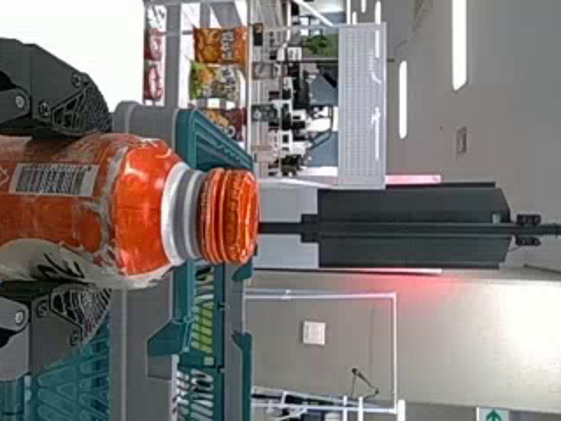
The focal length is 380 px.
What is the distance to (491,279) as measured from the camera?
218.4cm

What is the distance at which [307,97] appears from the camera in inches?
287.25

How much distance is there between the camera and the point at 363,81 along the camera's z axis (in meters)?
1.653

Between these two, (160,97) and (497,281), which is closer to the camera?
(160,97)

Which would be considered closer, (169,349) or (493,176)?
(169,349)

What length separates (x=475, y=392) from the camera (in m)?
2.139

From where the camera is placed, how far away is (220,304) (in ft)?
1.822

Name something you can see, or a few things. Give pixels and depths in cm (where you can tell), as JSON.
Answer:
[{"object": "basket", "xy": [134, 349], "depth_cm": 26.4}, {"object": "orange bottle", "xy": [139, 206]}]

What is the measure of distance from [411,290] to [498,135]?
194.7 centimetres

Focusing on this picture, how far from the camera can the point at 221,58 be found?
5.221ft

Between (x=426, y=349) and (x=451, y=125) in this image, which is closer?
(x=426, y=349)

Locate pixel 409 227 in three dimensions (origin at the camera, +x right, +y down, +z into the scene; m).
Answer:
(0.472, 0.062, 1.450)

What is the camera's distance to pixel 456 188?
1.572 metres

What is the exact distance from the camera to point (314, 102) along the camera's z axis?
23.824 feet

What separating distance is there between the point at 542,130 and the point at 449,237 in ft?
6.314

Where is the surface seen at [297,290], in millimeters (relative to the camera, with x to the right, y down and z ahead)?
(93, 470, 2257)

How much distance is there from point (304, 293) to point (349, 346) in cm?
42.2

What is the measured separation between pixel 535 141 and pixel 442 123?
1.691 metres
